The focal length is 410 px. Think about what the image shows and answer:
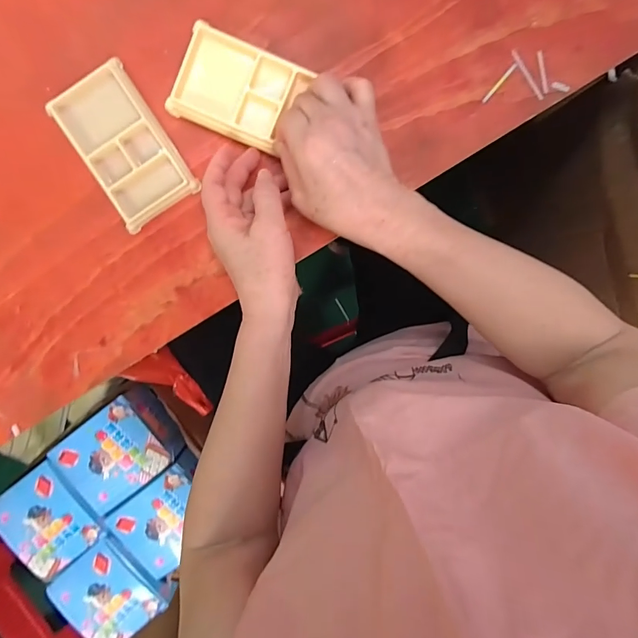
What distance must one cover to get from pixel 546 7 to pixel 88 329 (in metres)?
0.52

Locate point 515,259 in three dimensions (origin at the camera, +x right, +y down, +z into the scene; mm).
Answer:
(152, -46, 317)

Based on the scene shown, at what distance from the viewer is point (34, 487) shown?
70.8cm

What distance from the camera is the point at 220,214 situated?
31.9cm

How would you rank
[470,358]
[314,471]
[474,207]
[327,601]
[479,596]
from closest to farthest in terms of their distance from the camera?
[479,596] < [327,601] < [314,471] < [470,358] < [474,207]

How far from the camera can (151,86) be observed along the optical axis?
1.209 ft

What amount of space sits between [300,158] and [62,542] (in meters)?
0.78

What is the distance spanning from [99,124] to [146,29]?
96mm

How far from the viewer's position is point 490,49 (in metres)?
0.37

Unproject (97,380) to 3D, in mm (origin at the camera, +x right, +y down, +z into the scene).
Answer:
(-222, 61, 412)

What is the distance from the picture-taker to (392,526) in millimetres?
239

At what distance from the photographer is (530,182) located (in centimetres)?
56.2

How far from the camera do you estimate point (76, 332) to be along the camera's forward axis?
1.302 feet

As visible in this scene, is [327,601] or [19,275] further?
[19,275]

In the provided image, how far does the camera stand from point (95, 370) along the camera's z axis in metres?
0.41

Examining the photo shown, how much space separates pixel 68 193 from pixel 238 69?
0.20 meters

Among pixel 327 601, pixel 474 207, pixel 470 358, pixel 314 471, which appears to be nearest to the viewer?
pixel 327 601

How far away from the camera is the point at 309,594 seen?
0.26 metres

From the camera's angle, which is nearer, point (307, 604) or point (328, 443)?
point (307, 604)

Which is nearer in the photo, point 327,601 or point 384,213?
point 327,601

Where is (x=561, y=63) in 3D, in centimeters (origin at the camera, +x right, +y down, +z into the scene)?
(22.2, -23.5, 36.9)

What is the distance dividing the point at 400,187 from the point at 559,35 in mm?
223

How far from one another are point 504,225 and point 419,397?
42.0cm
